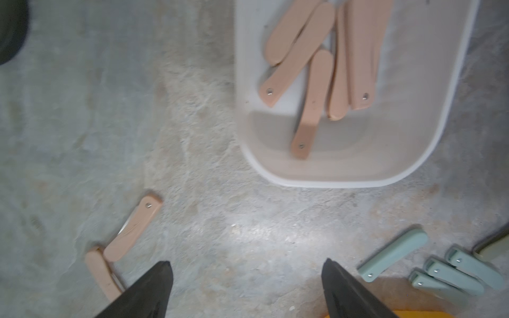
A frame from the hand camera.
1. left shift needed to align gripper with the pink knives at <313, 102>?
no
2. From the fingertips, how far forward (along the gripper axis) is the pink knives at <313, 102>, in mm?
124
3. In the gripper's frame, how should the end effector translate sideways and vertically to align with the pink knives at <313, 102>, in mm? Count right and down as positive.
[66, -62]
